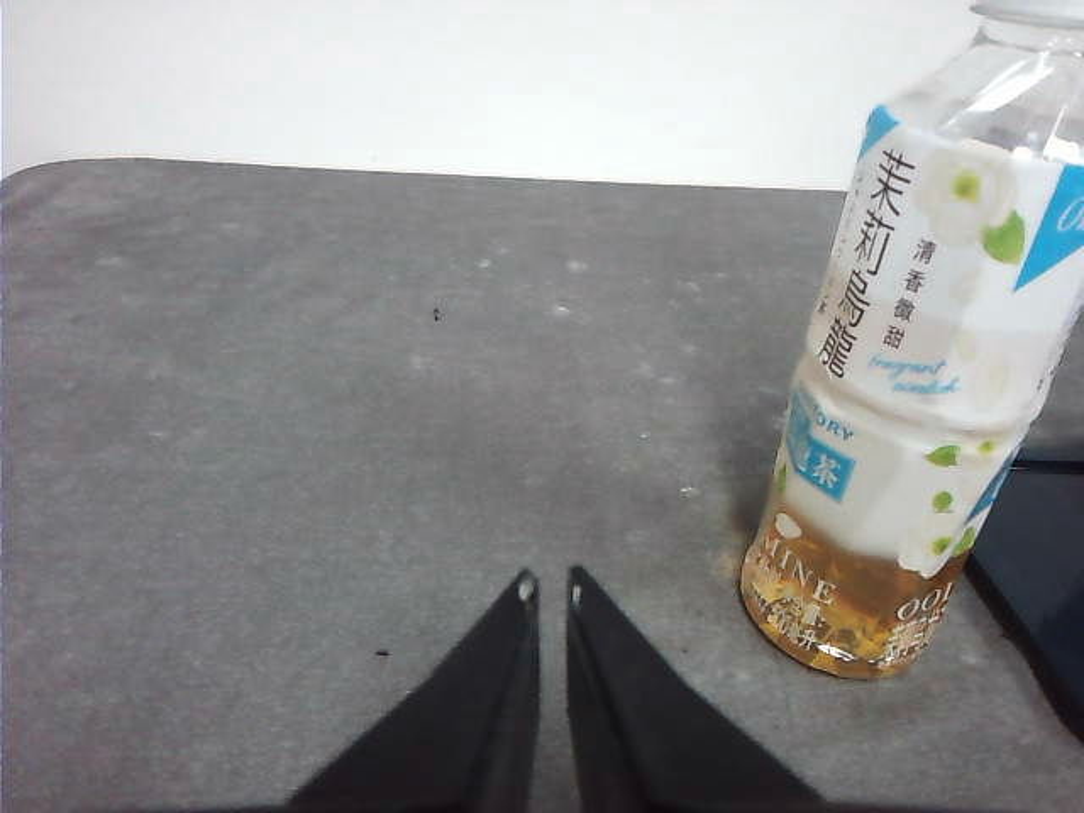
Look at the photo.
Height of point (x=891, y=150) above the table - 16.7 cm
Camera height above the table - 21.2 cm
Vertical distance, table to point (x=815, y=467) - 7.8 cm
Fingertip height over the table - 12.0 cm
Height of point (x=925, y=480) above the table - 8.7 cm
